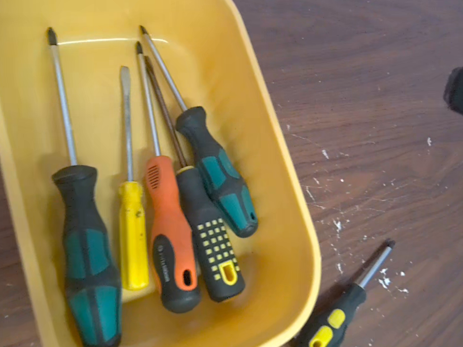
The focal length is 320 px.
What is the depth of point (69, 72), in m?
0.241
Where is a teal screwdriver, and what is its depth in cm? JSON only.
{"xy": [91, 275], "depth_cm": 18.4}
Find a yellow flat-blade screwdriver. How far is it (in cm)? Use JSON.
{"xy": [132, 220], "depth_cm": 21.6}
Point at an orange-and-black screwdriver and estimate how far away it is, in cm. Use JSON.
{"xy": [170, 233], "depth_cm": 21.1}
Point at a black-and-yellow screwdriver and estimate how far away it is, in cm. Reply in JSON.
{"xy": [321, 334], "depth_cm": 24.6}
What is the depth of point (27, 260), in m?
0.147
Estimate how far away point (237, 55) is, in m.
0.235
